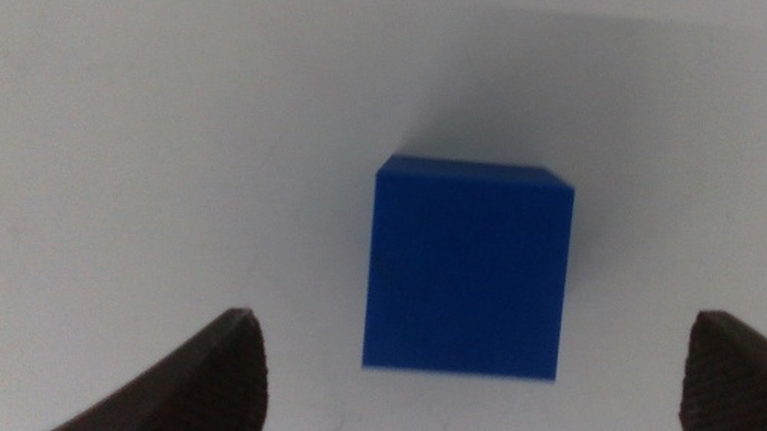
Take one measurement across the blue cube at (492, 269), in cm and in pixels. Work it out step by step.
Real size ~ 4.8 cm
Edges: (370, 259), (566, 276)
Apparent size = sqrt((566 - 370)**2 + (276 - 259)**2) = 197 px
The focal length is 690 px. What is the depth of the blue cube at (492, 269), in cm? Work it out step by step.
Depth = focal length * real size / apparent size = 690 * 4.8 / 197 = 16.8 cm
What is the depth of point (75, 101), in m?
0.21
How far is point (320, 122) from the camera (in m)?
0.21
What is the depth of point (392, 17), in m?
0.21
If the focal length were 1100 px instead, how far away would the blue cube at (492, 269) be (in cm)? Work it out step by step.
Depth = focal length * real size / apparent size = 1100 * 4.8 / 197 = 26.8 cm
